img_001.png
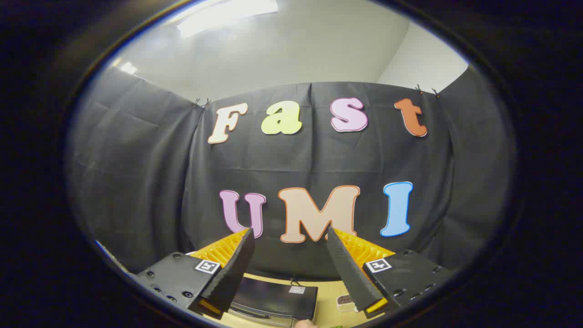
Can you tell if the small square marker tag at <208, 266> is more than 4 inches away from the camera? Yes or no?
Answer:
No
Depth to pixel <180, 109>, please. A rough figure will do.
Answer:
30 inches
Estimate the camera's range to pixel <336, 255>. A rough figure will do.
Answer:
4 inches
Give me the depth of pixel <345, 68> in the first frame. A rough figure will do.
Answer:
59 inches
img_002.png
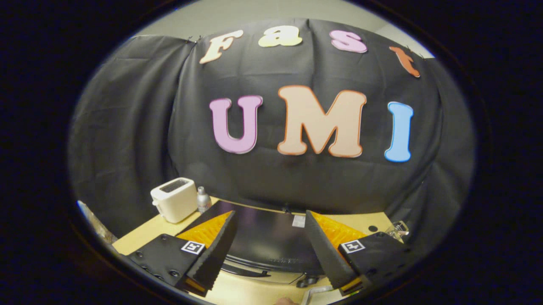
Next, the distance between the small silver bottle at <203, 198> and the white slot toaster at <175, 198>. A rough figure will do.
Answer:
5 inches
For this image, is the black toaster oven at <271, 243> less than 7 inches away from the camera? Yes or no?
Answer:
No
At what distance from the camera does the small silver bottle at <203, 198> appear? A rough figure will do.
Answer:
18 inches
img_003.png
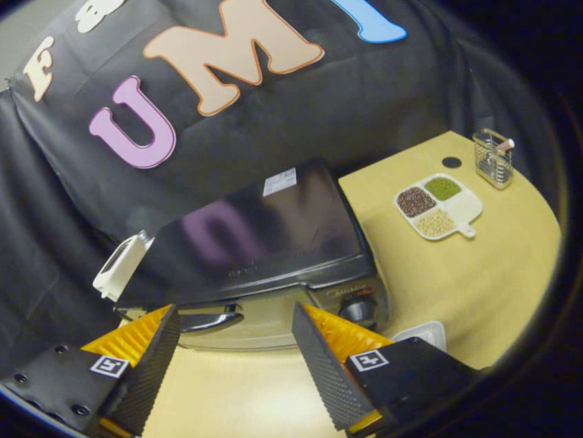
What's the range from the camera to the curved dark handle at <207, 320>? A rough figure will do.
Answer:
7 inches
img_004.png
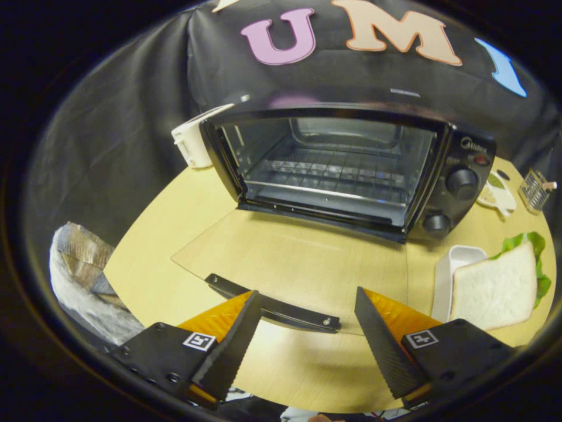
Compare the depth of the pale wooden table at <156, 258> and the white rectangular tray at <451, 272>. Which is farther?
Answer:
The pale wooden table
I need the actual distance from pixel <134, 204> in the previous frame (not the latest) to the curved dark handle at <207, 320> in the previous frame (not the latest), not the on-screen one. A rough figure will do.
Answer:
28 inches
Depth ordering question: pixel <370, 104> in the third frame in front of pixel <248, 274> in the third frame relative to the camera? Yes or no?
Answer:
No
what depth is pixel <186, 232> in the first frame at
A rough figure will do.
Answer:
29 inches
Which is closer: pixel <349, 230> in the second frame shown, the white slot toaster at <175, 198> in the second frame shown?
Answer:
Pixel <349, 230> in the second frame shown
